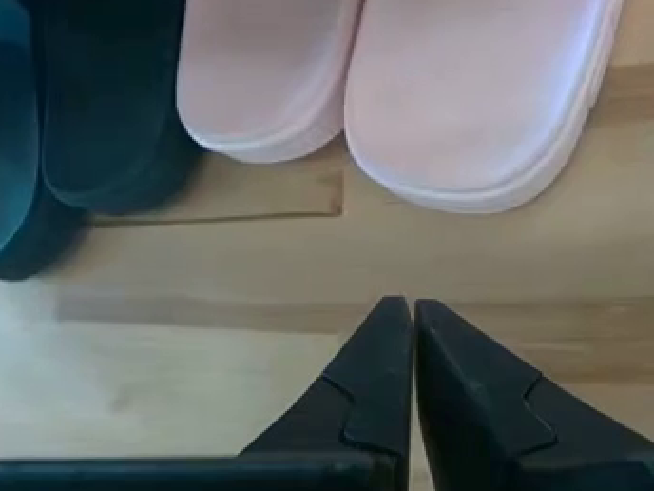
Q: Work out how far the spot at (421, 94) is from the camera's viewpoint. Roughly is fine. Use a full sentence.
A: The camera sees the spot at (421, 94) at a depth of 19 cm.
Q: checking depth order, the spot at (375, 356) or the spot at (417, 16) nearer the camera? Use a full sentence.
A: Comparing the spot at (375, 356) and the spot at (417, 16), the smaller distance from the camera belongs to the spot at (375, 356).
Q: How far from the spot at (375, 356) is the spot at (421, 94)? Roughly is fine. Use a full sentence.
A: The real-world distance between the spot at (421, 94) and the spot at (375, 356) is approximately 13 cm.
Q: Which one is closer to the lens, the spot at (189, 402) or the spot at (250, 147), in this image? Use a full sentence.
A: Looking at the spot at (189, 402) and the spot at (250, 147), what sits nearer the lens is the spot at (250, 147).
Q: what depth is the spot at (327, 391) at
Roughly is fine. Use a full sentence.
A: The spot at (327, 391) is at a depth of 7 cm.
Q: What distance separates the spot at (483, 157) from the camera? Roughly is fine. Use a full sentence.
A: From where the picture was taken, the spot at (483, 157) is about 18 cm away.
